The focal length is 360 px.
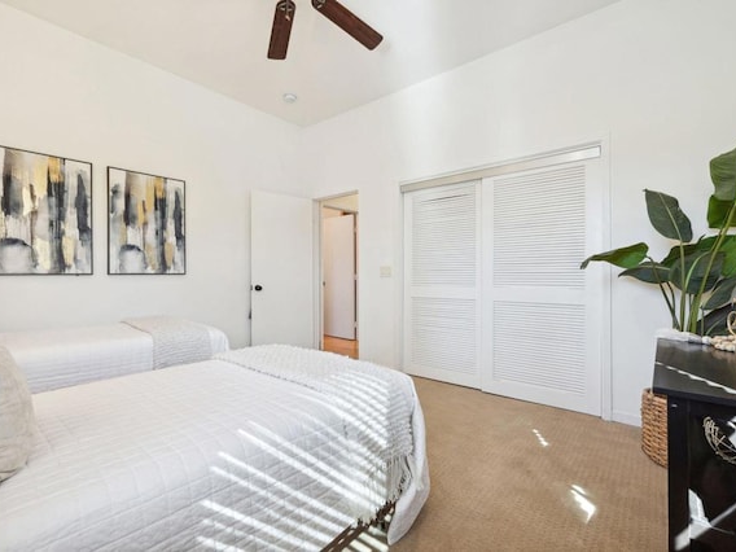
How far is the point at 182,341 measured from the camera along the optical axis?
2.45 metres

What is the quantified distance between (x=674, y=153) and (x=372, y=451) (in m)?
2.56

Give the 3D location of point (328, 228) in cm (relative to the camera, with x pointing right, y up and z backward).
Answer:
(-68, 82, -629)

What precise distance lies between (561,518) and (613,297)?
1.59m

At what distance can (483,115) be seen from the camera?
10.1ft

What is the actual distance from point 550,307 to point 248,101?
366 cm

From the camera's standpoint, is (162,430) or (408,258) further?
(408,258)

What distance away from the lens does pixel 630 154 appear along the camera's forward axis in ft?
7.86

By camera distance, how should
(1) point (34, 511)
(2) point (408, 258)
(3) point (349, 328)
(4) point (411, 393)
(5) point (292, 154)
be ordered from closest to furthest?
(1) point (34, 511) → (4) point (411, 393) → (2) point (408, 258) → (5) point (292, 154) → (3) point (349, 328)

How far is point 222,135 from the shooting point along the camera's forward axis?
12.5 ft

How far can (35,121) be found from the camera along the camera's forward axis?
2738 millimetres

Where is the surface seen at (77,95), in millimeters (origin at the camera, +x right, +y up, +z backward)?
(-2280, 1419, -2913)

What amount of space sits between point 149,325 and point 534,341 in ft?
9.59

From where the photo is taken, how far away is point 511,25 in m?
2.67

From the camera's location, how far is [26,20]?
269 cm

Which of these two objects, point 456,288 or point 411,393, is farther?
point 456,288

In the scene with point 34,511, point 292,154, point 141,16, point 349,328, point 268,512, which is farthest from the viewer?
point 349,328

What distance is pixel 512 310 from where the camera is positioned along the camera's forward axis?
118 inches

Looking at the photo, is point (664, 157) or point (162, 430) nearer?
point (162, 430)

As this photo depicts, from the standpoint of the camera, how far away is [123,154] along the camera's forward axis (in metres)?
3.14

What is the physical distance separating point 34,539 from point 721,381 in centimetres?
170

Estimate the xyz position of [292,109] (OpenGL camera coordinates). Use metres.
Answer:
(-0.85, 1.89, -4.12)

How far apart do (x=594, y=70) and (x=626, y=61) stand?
19 cm
